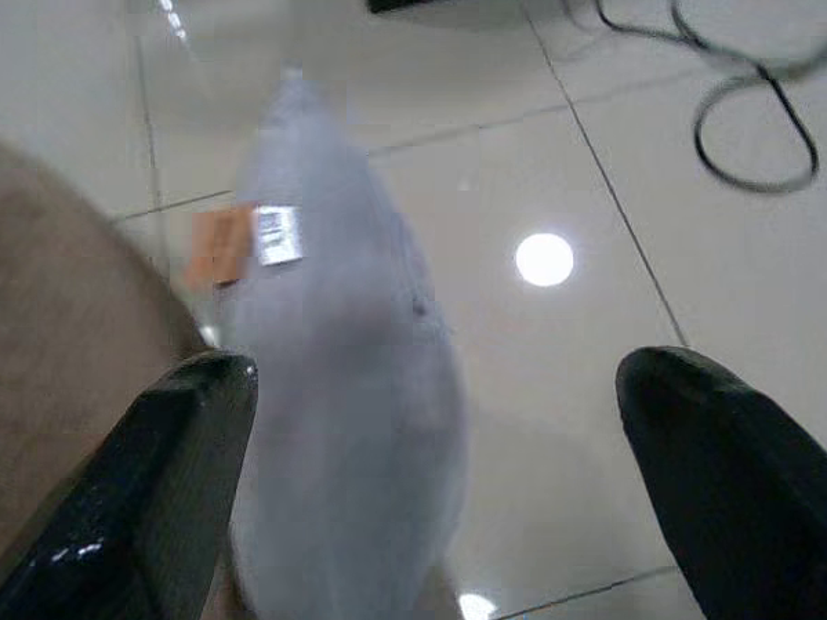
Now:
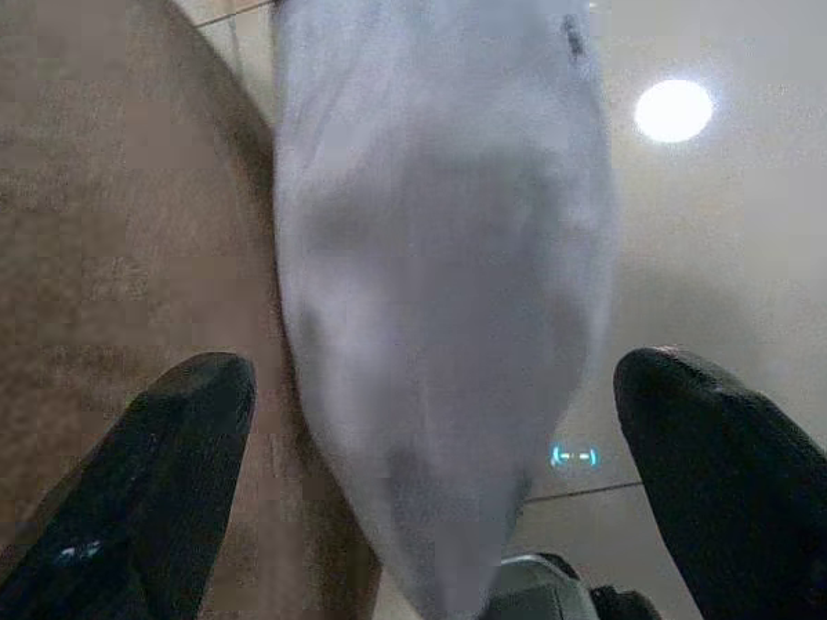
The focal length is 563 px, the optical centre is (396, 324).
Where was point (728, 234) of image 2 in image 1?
[573, 393]
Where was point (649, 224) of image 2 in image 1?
[512, 386]
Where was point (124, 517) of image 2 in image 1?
on the gripper
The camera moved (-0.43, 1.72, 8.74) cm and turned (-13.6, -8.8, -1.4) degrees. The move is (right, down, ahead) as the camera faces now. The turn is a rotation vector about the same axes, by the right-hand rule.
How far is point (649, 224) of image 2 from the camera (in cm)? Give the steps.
Match in image 1: (512, 386)
Lens distortion: small
With the camera's turn undone = (512, 386) rotated by (13.6, 8.8, 1.4) degrees = (607, 255)
Disparity in x = 607 − 649 = -42 px
Pixels from centre = 607 − 396 = 211 px
Depth = (focal length × move right − pixels from centre × move ahead) / disparity = (563 × (-0.43) − 211 × 8.74) / (-42) = (-242.09 − 1844.14) / (-42) = -2086.23 / (-42) = 49.7 cm
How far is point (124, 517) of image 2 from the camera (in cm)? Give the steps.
Match in image 1: it moves with the camera, so can't triangulate
Depth ≈ 6.0 cm
